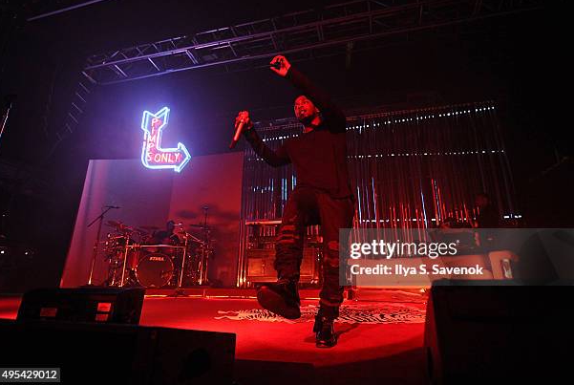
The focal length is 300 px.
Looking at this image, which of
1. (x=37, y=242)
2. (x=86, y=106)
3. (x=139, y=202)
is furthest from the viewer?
(x=139, y=202)

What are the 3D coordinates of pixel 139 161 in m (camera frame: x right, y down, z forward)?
(-4.07, -0.85, 8.39)

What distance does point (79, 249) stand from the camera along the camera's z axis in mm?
7004

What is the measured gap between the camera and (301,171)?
2220 mm

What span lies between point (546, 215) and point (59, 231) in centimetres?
929

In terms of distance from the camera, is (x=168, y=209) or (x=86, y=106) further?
(x=168, y=209)

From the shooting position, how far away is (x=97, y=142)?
7.41 m

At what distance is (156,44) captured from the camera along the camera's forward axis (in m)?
6.37

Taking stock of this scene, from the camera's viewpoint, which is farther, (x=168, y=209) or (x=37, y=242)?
(x=168, y=209)

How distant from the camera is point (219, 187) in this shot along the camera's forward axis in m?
8.76

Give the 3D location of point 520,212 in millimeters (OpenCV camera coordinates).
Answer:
(4951, 424, 6428)

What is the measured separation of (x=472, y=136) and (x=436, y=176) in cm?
130

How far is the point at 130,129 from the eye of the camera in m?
8.31

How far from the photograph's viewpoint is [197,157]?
9078 mm

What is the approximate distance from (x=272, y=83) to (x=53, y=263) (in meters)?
5.98

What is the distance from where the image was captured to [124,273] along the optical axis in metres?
6.18

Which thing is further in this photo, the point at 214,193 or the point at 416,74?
the point at 214,193

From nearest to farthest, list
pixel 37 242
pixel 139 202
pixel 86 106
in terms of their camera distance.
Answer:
pixel 37 242
pixel 86 106
pixel 139 202

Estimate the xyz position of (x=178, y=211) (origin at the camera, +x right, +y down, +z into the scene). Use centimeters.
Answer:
(-312, 55, 868)

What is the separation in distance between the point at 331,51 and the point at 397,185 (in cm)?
354

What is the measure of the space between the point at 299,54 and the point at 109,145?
17.6ft

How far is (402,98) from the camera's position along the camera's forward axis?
7.56 m

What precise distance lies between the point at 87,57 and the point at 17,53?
1.38 metres
